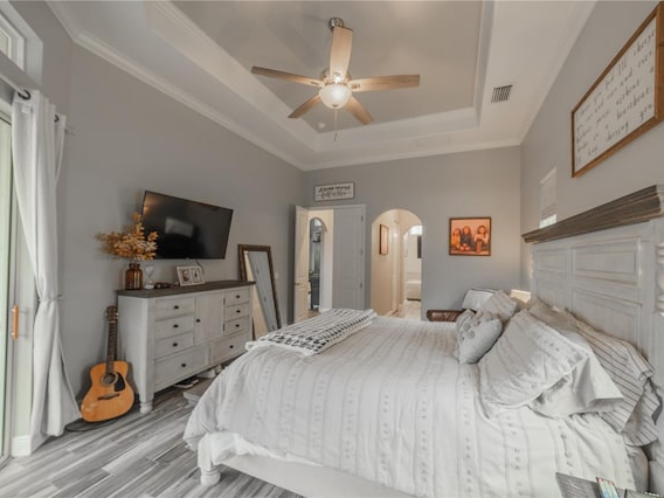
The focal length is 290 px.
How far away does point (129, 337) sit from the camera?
2442 mm

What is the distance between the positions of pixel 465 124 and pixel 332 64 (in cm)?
236

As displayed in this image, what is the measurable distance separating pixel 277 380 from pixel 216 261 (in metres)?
2.47

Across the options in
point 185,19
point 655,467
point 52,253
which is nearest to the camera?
point 655,467

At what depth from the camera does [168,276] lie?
3.01 m

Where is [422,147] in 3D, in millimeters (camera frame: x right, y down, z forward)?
(1385, -1546, 4422)

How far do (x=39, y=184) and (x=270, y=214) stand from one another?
9.62 ft

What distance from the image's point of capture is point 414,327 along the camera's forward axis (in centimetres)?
242

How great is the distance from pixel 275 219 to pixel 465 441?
4083 mm

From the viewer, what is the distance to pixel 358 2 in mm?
2234

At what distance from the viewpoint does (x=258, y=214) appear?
436cm

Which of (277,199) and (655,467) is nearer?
(655,467)

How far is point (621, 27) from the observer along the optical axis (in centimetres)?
153

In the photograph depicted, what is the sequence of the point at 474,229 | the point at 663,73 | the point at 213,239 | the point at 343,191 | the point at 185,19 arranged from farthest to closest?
the point at 343,191 → the point at 474,229 → the point at 213,239 → the point at 185,19 → the point at 663,73

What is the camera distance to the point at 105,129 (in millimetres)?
2454

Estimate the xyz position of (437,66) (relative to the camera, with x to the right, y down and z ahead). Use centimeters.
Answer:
(108, -186, 294)

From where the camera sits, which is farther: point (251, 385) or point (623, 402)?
point (251, 385)

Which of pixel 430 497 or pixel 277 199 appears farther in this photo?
pixel 277 199

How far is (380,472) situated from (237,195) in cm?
352

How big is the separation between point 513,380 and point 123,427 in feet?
8.61

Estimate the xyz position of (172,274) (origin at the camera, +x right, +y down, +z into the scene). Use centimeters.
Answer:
(-167, 26, 306)

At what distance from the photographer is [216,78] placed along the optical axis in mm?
2801

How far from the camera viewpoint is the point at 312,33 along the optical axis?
2535 mm
